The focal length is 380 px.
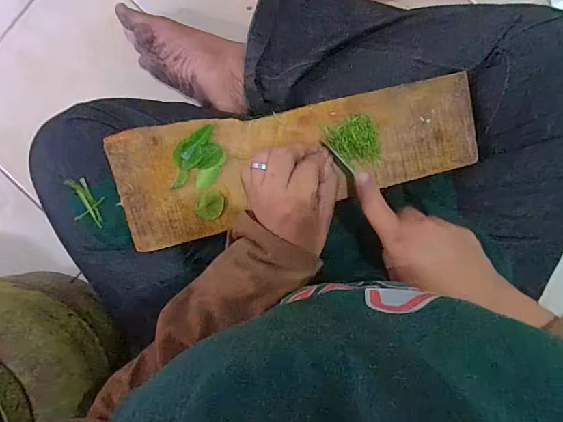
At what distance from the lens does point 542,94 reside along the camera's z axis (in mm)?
334

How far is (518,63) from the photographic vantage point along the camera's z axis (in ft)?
1.109

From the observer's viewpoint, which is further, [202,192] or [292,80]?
[292,80]

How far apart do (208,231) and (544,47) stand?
13.31 inches

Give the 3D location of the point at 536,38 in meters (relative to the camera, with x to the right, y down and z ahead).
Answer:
(0.221, -0.149, 0.331)

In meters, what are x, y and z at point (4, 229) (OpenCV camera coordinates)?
(-0.411, 0.027, 0.567)

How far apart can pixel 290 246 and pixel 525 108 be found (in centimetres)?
24.3

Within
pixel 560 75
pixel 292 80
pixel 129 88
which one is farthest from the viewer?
pixel 129 88

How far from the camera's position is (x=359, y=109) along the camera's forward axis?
0.351 m

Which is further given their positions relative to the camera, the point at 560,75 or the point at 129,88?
the point at 129,88

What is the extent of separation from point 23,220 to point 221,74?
15.19 inches

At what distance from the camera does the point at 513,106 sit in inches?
13.50

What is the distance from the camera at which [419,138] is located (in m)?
0.352

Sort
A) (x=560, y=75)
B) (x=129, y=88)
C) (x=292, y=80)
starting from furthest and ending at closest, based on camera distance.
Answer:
(x=129, y=88)
(x=292, y=80)
(x=560, y=75)

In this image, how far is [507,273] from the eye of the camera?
347 millimetres

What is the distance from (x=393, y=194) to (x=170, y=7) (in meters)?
0.389

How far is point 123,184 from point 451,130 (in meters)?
0.310

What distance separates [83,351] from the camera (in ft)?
1.363

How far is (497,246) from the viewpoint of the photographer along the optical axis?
0.347 m

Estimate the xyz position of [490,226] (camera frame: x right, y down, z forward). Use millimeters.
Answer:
(190, 14, 348)

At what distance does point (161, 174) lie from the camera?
0.355m

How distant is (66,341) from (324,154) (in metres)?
0.333
